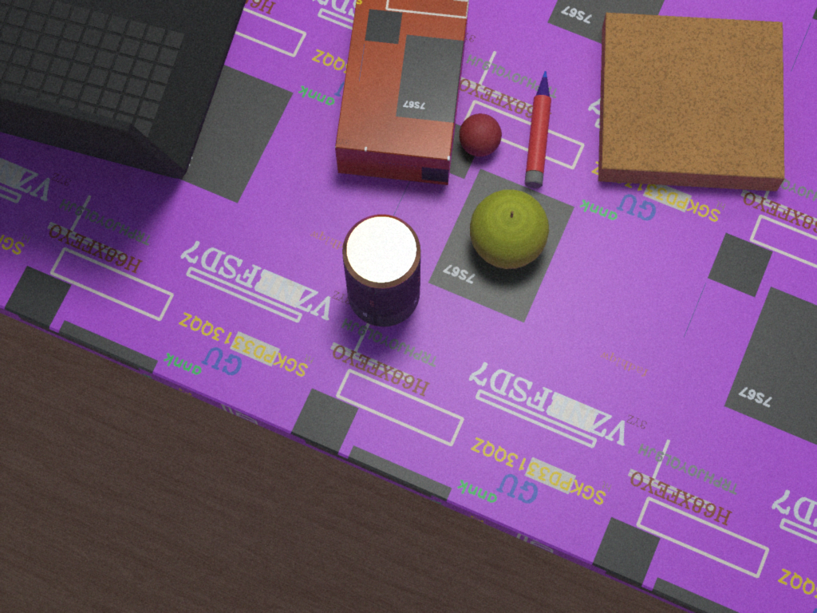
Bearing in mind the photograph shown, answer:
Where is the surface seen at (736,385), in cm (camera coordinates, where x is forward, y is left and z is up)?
(139.9, -29.4, -7.1)

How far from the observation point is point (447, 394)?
1.40 m

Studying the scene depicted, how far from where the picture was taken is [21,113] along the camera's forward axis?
1.30 m

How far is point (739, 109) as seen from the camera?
56.80 inches

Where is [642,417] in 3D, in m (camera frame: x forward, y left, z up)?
(1.391, -0.209, -0.098)

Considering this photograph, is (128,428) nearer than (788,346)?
No

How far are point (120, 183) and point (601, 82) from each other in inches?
18.24

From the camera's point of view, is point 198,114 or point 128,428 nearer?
point 198,114

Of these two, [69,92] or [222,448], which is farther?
[222,448]

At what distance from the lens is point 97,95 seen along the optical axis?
1470 millimetres

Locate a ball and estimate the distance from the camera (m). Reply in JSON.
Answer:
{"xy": [480, 135], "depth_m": 1.430}

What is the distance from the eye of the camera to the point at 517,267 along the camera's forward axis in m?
1.41

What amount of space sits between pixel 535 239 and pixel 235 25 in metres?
0.37

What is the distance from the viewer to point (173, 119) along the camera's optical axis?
1464 millimetres

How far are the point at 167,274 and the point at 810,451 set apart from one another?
1.969ft

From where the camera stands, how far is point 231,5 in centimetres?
149.8

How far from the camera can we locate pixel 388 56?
1.43m

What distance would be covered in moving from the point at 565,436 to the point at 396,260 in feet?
0.75
